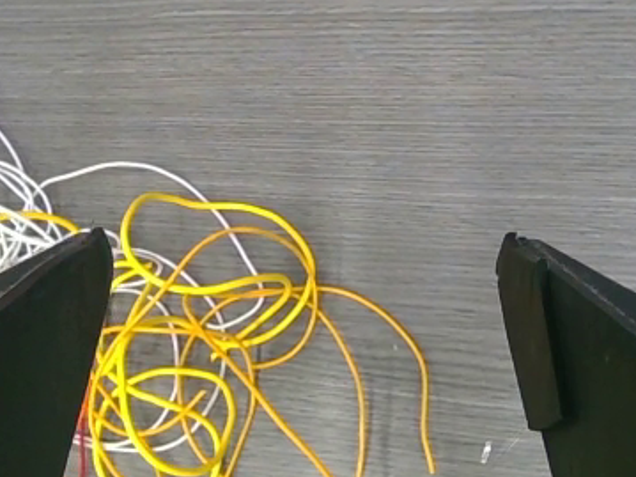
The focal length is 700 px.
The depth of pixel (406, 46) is 30.6 centimeters.
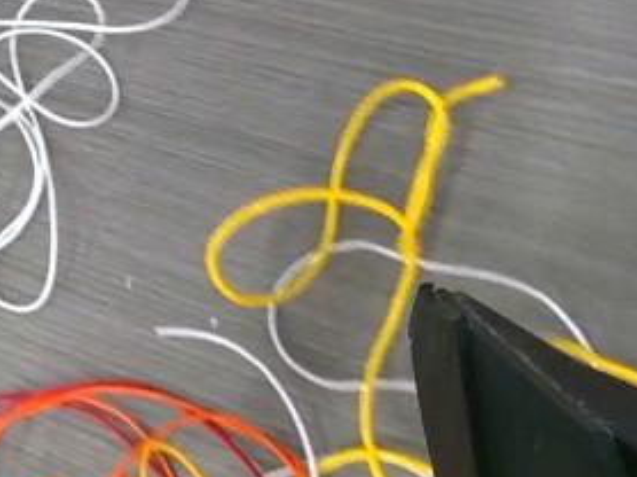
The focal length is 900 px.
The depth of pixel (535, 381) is 10.7 centimeters.
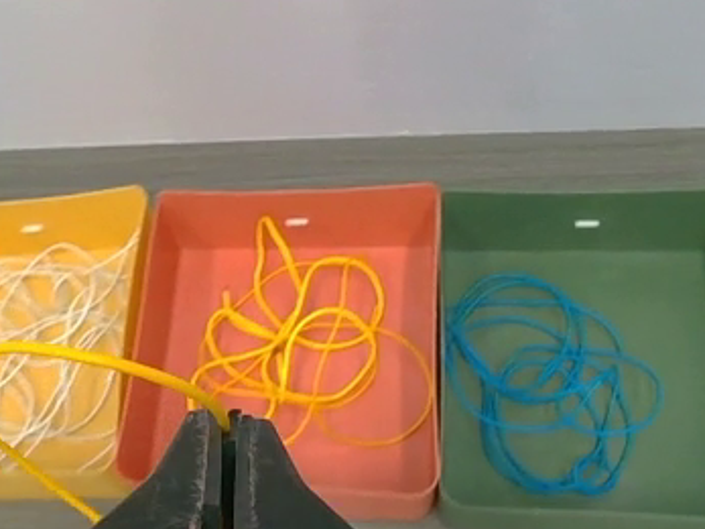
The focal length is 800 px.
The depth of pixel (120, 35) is 54.0 centimeters.
